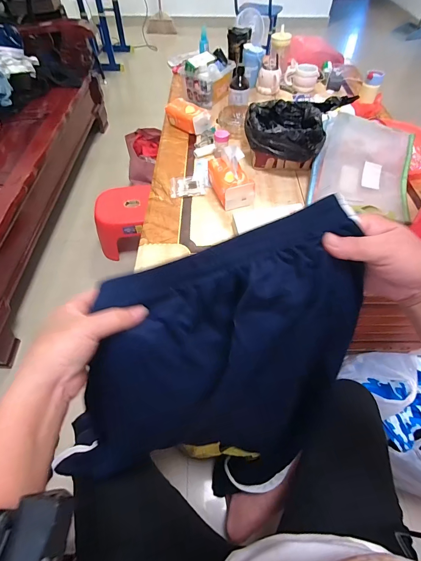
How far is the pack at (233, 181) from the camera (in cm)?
82.4
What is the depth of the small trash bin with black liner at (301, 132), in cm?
93.8
